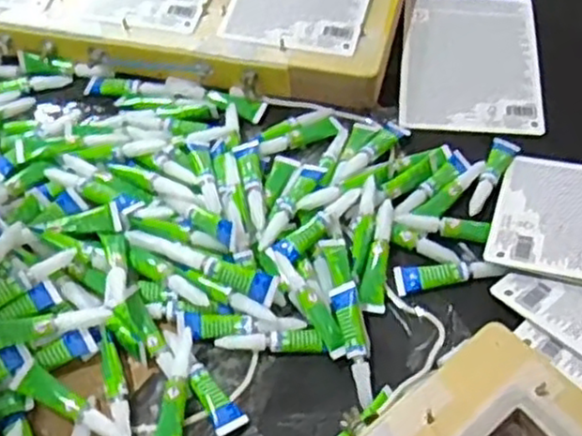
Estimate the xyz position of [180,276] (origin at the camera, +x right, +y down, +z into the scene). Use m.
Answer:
(-0.072, 0.038, 0.478)

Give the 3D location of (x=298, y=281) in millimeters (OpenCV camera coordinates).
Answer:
(5, 42, 480)

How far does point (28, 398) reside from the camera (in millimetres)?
439

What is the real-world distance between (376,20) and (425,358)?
29.1 centimetres

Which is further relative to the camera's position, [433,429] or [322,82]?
[322,82]

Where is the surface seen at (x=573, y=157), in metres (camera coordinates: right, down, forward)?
(0.221, -0.048, 0.562)

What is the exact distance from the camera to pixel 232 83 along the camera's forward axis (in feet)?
1.967

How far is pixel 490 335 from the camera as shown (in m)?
0.431

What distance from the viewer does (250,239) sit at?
0.494 metres

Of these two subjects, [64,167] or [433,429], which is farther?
[64,167]

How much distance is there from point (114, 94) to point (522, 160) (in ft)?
1.102

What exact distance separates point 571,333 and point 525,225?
3.49 inches

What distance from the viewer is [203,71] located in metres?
0.604

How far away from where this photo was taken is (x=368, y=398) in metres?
0.444

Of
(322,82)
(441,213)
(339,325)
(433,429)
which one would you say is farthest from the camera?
(322,82)

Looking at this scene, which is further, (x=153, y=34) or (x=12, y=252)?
(x=153, y=34)

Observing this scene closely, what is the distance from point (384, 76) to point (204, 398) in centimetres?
30.2

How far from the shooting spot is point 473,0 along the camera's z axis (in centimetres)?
66.3

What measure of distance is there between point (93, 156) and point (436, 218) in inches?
9.96

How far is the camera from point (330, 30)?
59.4 cm

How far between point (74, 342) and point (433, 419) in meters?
0.223

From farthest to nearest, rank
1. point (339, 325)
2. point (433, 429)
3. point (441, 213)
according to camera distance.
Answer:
point (441, 213) → point (339, 325) → point (433, 429)

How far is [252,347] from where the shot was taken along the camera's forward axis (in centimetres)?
46.6
